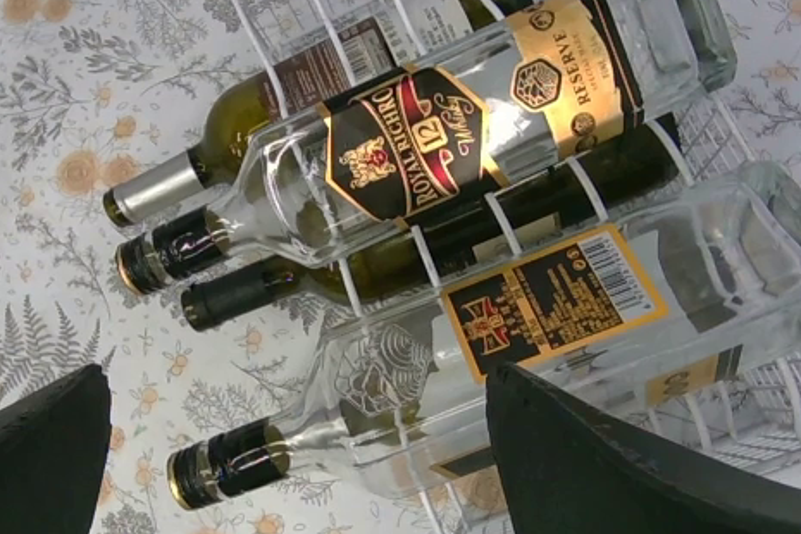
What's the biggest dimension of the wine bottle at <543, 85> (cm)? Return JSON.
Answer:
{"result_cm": 28.0}
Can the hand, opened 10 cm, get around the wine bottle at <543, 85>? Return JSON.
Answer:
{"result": true}
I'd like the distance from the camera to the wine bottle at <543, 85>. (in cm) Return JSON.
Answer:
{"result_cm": 27.0}
